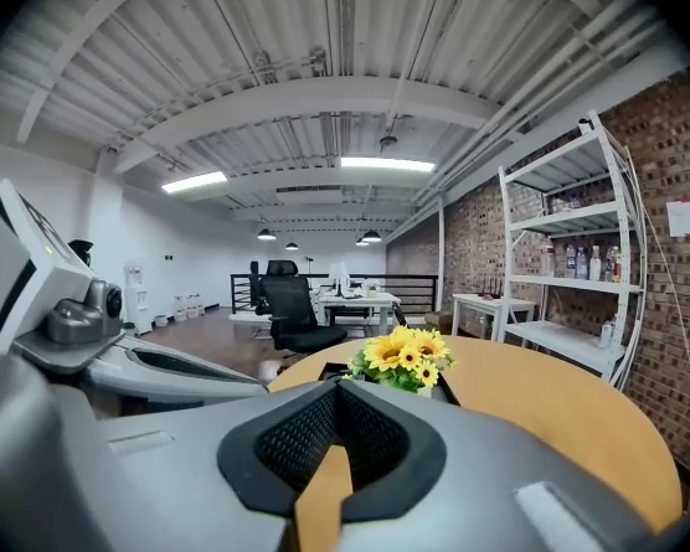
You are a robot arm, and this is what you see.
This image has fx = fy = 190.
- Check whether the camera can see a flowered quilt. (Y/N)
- N
